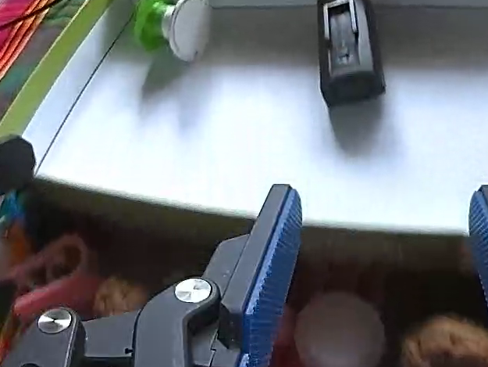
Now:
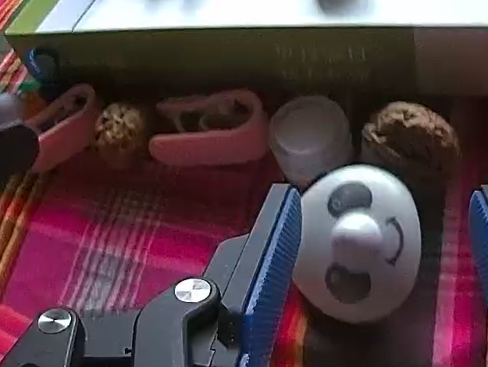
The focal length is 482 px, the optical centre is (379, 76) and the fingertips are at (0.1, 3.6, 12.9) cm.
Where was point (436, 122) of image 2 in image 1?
[485, 343]
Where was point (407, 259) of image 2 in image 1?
out of view
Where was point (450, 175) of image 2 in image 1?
out of view
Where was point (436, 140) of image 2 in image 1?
[485, 364]
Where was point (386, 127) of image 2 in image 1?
[432, 352]
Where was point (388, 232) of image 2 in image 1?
out of view
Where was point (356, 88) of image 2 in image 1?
[386, 267]
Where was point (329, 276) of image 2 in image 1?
out of view
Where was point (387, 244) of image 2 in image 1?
out of view
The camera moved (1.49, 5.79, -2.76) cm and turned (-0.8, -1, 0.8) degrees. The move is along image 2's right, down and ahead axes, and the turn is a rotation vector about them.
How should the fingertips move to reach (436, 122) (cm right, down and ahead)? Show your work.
Match in image 1: (485, 343)
Lens distortion: too large to triangulate
Estimated depth ≈ 14.2 cm
Right of the camera = (x − centre x) × depth / focal length = (436 − 379) × 14.2 / 482 = 1.7 cm
Down from the camera = (y − centre y) × depth / focal length = (122 − 76) × 14.2 / 482 = 1.4 cm
From the fingertips = (right, down, depth) − fingertips = (1.7, 1.4, 14.2) − (0.1, 3.6, 12.9) = (1.6, -2.2, 1.3) cm
Between the fingers? no
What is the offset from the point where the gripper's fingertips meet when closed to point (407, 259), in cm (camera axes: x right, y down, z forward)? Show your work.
Match in image 1: out of view, so can't triangulate
Estimated depth ≈ 12.2 cm
Right of the camera ≈ 0.7 cm
Down from the camera ≈ 4.9 cm
From the fingertips = (right, down, depth) − fingertips = (0.7, 4.9, 12.2) − (0.1, 3.6, 12.9) = (0.6, 1.3, -0.7) cm
Between the fingers? yes
